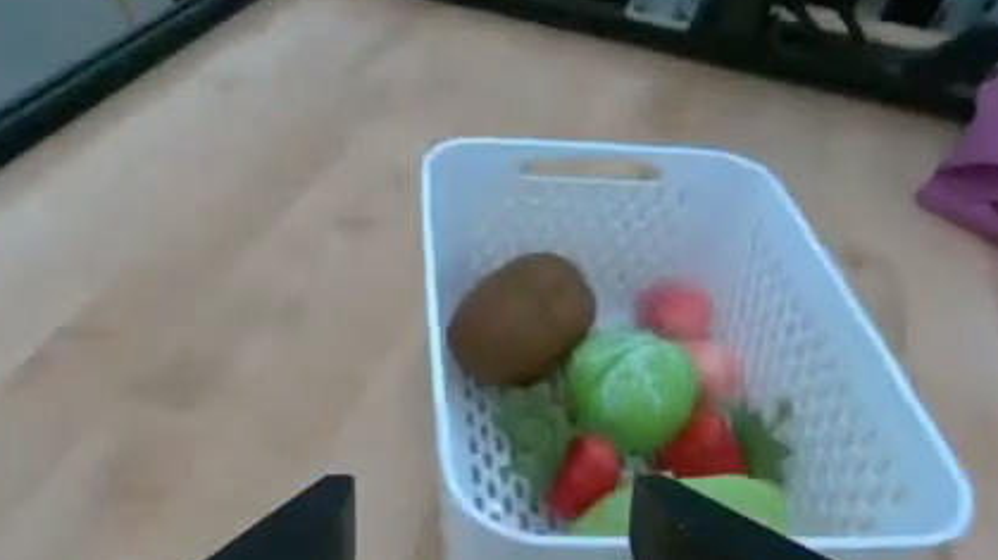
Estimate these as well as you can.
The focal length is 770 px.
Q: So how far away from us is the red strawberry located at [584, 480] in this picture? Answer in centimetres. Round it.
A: 28 centimetres.
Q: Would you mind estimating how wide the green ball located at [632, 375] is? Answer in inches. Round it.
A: 2 inches.
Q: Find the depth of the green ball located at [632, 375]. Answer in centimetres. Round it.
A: 29 centimetres.
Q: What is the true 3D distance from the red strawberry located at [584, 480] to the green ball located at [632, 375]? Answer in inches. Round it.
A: 2 inches.
